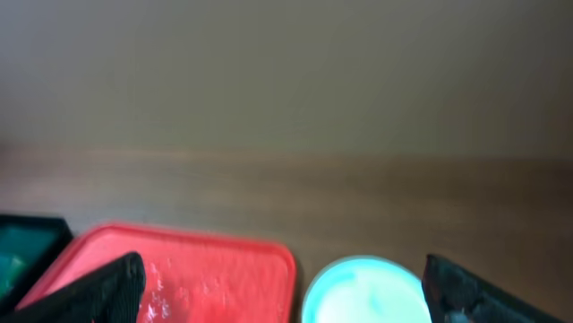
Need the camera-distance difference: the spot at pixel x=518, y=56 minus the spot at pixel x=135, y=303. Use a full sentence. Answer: The spot at pixel x=518, y=56 is more remote from the camera than the spot at pixel x=135, y=303 by 415 millimetres.
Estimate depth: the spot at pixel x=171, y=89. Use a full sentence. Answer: In camera coordinates, the spot at pixel x=171, y=89 has a depth of 638 millimetres.
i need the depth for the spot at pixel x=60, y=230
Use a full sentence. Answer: Seen from the camera, the spot at pixel x=60, y=230 lies at a depth of 548 millimetres.
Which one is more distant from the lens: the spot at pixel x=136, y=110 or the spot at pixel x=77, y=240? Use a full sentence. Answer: Of the spot at pixel x=136, y=110 and the spot at pixel x=77, y=240, the more distant from the viewpoint is the spot at pixel x=136, y=110.
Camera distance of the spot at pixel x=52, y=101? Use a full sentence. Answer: From the viewpoint of this photo, the spot at pixel x=52, y=101 is 704 millimetres away.
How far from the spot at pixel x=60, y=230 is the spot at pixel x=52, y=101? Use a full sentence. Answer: Going straight from the spot at pixel x=52, y=101 to the spot at pixel x=60, y=230 covers 347 millimetres.
